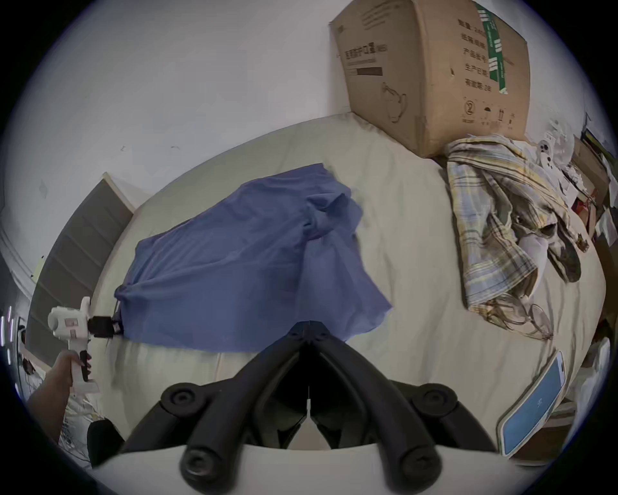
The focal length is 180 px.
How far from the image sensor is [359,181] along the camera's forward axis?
343mm

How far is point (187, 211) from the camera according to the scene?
0.484m

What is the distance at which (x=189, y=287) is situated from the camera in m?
0.259

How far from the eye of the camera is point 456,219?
0.754 feet

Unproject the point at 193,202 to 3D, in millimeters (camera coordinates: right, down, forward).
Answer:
(-376, -147, 508)

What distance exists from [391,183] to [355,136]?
284mm

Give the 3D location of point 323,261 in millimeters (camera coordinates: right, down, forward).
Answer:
(19, 17, 237)

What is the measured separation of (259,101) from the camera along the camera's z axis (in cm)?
65.6

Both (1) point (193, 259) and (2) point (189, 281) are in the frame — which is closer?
(2) point (189, 281)

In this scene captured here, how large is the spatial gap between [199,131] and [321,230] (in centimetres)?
91.0

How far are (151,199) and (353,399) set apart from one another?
1293 mm

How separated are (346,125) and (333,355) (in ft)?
2.451

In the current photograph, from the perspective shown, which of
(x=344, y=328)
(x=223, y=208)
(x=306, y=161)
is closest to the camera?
(x=344, y=328)

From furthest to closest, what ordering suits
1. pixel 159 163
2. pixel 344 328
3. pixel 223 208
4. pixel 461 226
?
pixel 159 163 → pixel 223 208 → pixel 461 226 → pixel 344 328

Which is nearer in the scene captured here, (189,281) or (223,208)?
(189,281)

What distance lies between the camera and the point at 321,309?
201 millimetres

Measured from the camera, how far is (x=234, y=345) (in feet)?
0.638

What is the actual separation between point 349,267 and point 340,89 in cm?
90.5

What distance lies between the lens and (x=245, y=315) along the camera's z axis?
0.215 metres

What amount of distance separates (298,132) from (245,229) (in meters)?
0.534

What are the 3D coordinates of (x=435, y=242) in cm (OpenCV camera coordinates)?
(18.4, -0.8, 22.3)

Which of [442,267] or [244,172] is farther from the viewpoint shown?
[244,172]

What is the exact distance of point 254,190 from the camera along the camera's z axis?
1.177 feet
